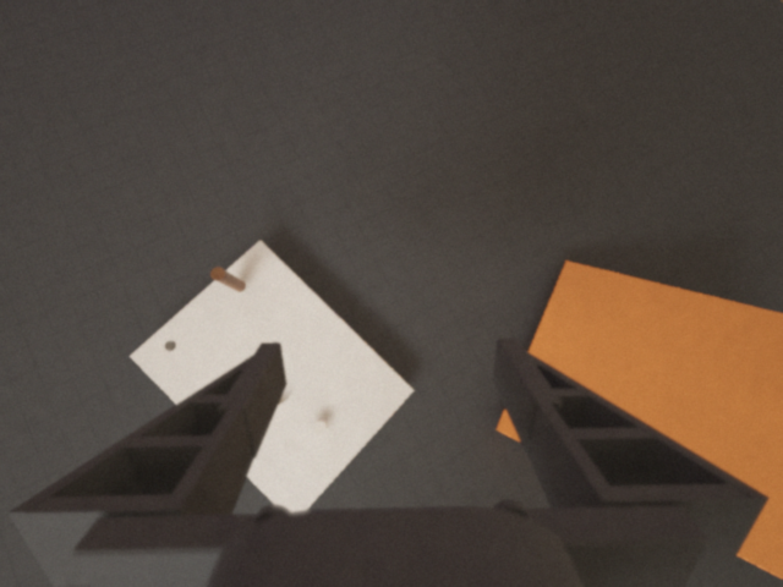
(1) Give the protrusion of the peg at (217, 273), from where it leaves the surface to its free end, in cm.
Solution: 3.0 centimeters
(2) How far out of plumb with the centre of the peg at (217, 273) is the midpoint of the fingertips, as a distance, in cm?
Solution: 8.1 centimeters
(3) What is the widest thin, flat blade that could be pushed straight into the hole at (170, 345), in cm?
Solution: 0.6 centimeters
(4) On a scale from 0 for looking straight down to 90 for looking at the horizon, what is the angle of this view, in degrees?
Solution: 11°
